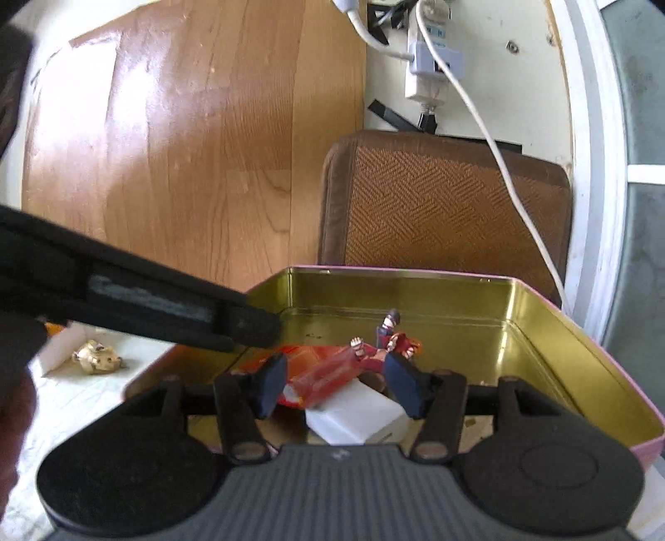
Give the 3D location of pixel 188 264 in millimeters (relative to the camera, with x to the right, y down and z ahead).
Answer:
(-221, -32, 417)

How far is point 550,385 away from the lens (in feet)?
0.759

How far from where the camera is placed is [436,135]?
34.8 centimetres

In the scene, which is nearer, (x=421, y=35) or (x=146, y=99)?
(x=421, y=35)

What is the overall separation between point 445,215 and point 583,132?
0.904ft

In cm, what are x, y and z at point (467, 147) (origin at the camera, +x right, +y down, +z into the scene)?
(16.2, -17.6, 34.2)

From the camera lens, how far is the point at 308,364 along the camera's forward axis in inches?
8.36

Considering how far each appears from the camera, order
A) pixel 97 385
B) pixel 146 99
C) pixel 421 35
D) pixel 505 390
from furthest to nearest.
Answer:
pixel 146 99
pixel 421 35
pixel 97 385
pixel 505 390

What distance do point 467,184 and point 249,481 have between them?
0.383 metres

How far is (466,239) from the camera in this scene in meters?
0.371

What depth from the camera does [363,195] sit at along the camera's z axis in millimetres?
363

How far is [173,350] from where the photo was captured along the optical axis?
0.582 feet

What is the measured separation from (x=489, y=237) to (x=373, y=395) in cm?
27.7

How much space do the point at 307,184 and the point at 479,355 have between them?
11.44 inches

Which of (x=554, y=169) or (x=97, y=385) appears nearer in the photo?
(x=97, y=385)

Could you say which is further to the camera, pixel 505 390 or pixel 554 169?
pixel 554 169

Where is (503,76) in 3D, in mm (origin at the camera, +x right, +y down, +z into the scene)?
(238, -305, 327)

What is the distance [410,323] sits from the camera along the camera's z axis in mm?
380

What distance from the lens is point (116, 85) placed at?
1.057 ft

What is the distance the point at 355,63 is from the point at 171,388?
399 millimetres

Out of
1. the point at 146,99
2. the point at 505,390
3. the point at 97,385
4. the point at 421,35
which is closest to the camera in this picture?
the point at 505,390

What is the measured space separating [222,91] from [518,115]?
415 mm

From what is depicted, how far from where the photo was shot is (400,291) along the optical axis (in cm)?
38.2
